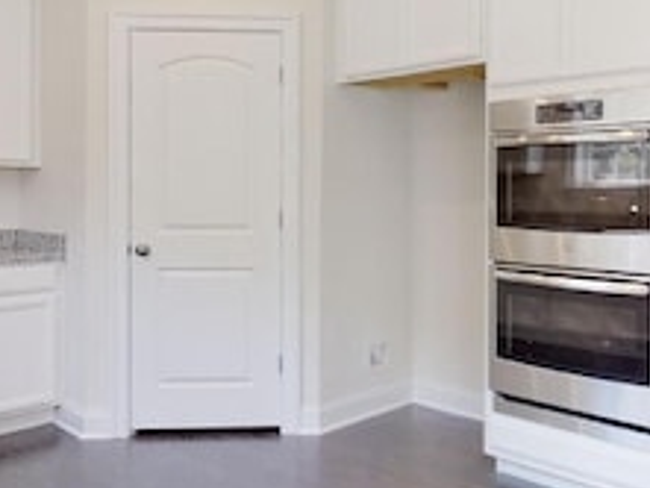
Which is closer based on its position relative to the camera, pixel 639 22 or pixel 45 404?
pixel 639 22

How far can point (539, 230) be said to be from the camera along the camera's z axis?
121 inches

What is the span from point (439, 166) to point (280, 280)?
3.52 ft

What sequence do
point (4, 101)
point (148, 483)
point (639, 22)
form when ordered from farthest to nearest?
point (4, 101) → point (148, 483) → point (639, 22)

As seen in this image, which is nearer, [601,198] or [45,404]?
[601,198]

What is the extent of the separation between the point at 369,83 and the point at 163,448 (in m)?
1.99

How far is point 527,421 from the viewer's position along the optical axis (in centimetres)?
318

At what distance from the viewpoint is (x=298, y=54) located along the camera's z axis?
3906 mm

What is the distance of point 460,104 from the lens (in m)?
4.16

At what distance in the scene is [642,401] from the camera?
2.79m

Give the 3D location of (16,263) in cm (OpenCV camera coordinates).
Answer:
(-144, 7, 404)

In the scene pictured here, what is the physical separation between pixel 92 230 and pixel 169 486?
4.26 feet

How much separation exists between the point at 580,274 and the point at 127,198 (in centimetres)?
218

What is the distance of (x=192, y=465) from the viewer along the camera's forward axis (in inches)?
143

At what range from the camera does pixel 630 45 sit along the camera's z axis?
2730mm

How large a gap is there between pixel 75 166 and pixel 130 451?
1.39 m

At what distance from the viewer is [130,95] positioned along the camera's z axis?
12.9 ft

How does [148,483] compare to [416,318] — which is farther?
[416,318]

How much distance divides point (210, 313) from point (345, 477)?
1.08 metres

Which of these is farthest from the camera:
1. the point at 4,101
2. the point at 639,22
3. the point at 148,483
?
the point at 4,101

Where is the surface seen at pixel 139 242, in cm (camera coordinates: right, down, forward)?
(-86, -2, 397)

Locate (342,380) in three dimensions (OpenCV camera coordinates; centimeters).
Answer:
(12, 68, 413)

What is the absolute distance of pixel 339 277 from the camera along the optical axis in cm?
408
